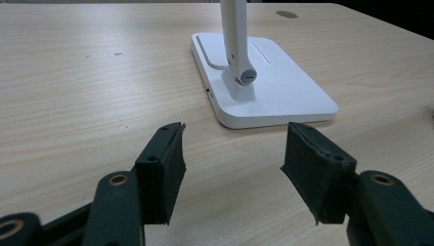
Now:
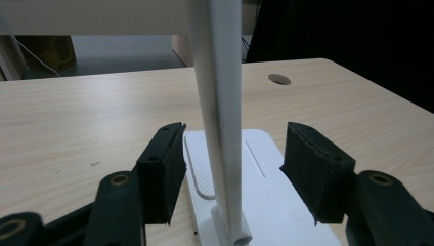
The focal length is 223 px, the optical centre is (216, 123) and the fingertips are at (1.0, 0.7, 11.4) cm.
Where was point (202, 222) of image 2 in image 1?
[213, 80]
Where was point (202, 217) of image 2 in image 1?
[213, 77]
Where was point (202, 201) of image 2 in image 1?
[213, 70]
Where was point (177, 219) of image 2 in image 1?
[190, 84]
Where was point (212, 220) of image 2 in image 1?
[222, 80]
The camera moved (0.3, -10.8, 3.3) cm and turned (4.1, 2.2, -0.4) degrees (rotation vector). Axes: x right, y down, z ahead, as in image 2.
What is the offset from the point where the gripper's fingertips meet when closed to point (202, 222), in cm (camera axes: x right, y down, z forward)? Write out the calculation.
Same point in image 1: (213, 80)
Lens distortion: small
Corrected for the turn = (213, 80) rotated by (-4.1, -2.2, 0.4) degrees = (205, 96)
Disparity in y = 96 − 222 = -126 px
Pixels from centre = 96 − 123 = -27 px
Depth = (focal length × move down − pixels from centre × move ahead) ÷ disparity = (223 × (-10.8) − (-27) × 3.3) ÷ (-126) = (-2408.4 − (-89.1)) ÷ (-126) = -2319.3 ÷ (-126) = 18.4 cm
Right of the camera = (x − centre x) × depth ÷ focal length = (202 − 216) × 18.4 ÷ 223 = -1.2 cm
Down from the camera = (y − centre y) × depth ÷ focal length = (222 − 123) × 18.4 ÷ 223 = 8.2 cm
From the fingertips = (right, down, depth) − fingertips = (-1.2, 8.2, 18.4) − (1.0, 0.7, 11.4) = (-2.2, 7.5, 7.0) cm
Between the fingers? no
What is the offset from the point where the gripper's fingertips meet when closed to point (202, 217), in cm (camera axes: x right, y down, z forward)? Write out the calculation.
Same point in image 1: (213, 77)
Lens distortion: small
Corrected for the turn = (213, 77) rotated by (-4.1, -2.2, 0.4) degrees = (205, 93)
Disparity in y = 93 − 217 = -124 px
Pixels from centre = 93 − 123 = -30 px
Depth = (focal length × move down − pixels from centre × move ahead) ÷ disparity = (223 × (-10.8) − (-30) × 3.3) ÷ (-124) = (-2408.4 − (-99)) ÷ (-124) = -2309.4 ÷ (-124) = 18.6 cm
Right of the camera = (x − centre x) × depth ÷ focal length = (202 − 216) × 18.6 ÷ 223 = -1.2 cm
Down from the camera = (y − centre y) × depth ÷ focal length = (217 − 123) × 18.6 ÷ 223 = 7.8 cm
From the fingertips = (right, down, depth) − fingertips = (-1.2, 7.8, 18.6) − (1.0, 0.7, 11.4) = (-2.2, 7.1, 7.2) cm
Between the fingers? no
